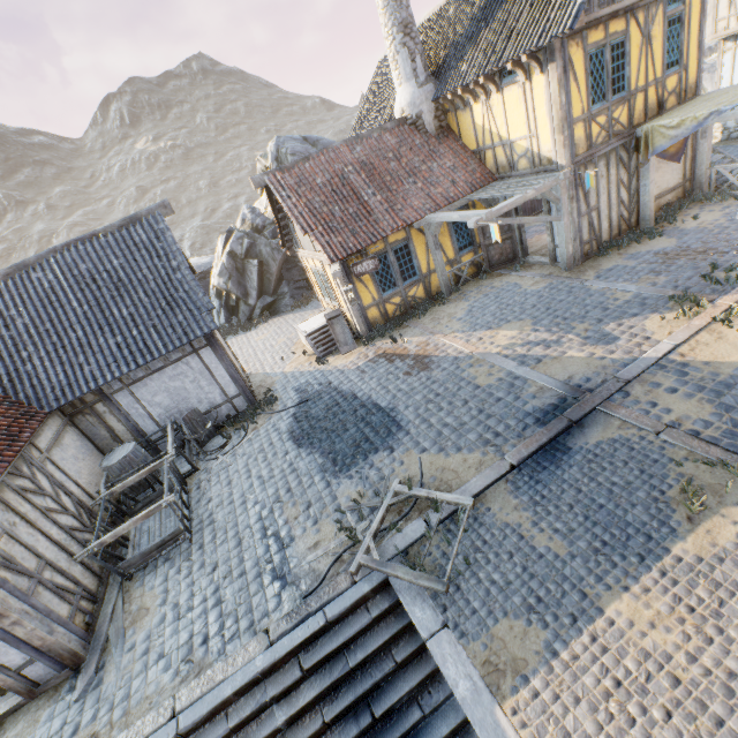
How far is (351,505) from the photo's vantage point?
6879 mm

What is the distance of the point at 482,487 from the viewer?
619cm

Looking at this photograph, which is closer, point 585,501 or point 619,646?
point 619,646

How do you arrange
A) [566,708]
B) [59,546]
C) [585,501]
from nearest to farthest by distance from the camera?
[566,708], [585,501], [59,546]

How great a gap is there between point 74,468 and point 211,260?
23.4 metres

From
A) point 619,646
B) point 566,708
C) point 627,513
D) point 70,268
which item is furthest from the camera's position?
point 70,268

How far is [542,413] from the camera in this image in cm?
714

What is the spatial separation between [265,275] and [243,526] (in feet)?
48.0

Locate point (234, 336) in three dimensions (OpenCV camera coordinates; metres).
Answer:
(-6.91, -1.69, 18.97)

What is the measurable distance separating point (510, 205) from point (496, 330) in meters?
3.32

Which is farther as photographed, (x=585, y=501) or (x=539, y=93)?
(x=539, y=93)

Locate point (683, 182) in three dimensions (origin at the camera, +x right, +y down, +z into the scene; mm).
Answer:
(10631, -6301, 12484)

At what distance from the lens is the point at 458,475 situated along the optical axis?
664 centimetres

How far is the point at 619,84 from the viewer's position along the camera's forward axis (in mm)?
10086

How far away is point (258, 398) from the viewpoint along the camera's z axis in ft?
39.6

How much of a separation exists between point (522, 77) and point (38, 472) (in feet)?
48.7

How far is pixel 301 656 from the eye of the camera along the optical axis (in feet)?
17.1

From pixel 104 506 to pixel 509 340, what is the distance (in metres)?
10.3

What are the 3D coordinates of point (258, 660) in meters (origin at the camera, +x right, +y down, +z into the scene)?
(-1.55, 4.11, 5.21)

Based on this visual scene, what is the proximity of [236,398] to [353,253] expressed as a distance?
569 cm

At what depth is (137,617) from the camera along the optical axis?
21.6ft

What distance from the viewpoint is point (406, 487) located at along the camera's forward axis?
21.6 feet

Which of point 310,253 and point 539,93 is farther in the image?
point 310,253
